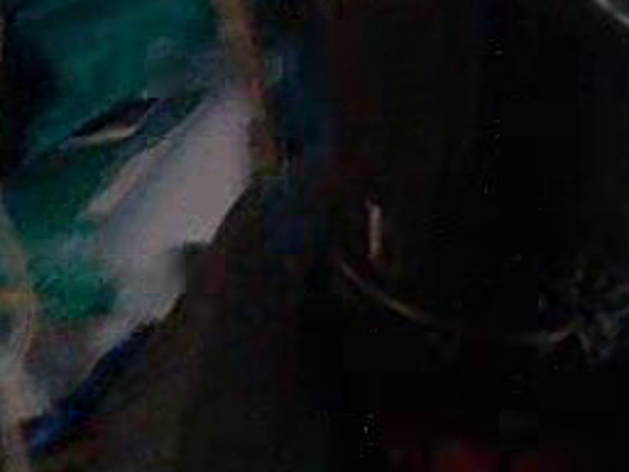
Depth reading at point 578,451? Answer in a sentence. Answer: Along the camera's viewing axis, point 578,451 is 7.0 cm out.
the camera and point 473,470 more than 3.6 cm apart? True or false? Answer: True
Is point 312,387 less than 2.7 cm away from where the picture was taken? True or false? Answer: False
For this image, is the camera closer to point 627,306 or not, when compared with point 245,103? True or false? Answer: True
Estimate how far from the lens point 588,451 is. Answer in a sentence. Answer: In this image, the depth of point 588,451 is roughly 7.0 cm.
